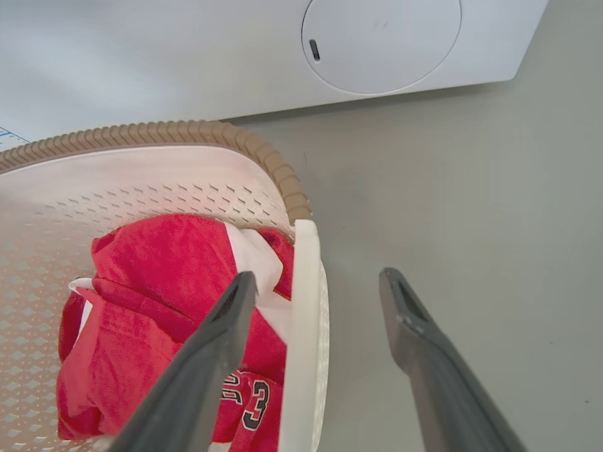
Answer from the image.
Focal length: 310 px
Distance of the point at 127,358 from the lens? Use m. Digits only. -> 0.193
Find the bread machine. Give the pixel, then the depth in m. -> Not visible.
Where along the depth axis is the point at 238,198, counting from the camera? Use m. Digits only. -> 0.185
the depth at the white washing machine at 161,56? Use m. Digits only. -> 0.219
